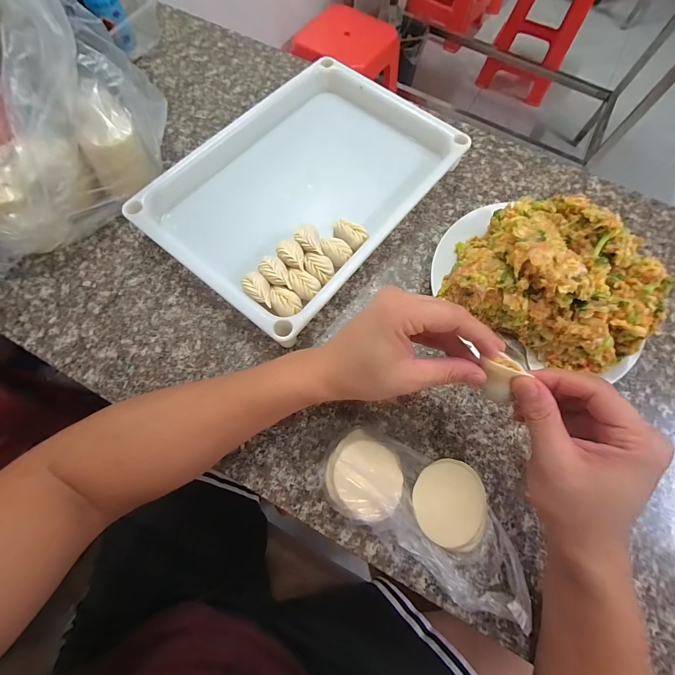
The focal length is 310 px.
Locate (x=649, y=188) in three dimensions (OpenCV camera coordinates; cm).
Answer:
(150.5, -71.9, 149.4)

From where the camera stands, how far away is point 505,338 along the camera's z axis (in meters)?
0.35

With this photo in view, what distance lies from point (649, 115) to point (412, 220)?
7.401ft

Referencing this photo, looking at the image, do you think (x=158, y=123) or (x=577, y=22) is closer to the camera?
(x=158, y=123)

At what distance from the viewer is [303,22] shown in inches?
40.80

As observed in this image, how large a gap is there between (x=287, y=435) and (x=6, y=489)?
21.2 centimetres

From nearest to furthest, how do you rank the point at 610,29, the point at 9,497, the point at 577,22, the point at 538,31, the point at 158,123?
1. the point at 9,497
2. the point at 158,123
3. the point at 577,22
4. the point at 538,31
5. the point at 610,29

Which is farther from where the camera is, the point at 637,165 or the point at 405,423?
the point at 637,165

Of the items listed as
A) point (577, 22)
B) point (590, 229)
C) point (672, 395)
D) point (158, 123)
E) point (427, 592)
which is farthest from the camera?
point (577, 22)

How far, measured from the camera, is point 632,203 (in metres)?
0.44

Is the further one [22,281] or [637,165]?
[637,165]

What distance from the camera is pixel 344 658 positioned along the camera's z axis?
0.45 meters

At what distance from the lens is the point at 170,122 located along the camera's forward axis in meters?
0.46

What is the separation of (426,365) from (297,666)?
1.419ft

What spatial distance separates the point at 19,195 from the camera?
33.3 cm

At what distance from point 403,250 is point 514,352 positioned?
7.22 inches

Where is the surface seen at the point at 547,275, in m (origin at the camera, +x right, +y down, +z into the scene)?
(0.200, -0.059, 0.294)

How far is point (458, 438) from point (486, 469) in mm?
40

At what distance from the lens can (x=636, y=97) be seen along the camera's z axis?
3.857 ft

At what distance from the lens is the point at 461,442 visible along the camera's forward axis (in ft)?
1.08

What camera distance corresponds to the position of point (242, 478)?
1.028ft

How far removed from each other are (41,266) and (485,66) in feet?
6.78

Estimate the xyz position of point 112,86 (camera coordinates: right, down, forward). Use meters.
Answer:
(-0.266, -0.297, 0.366)
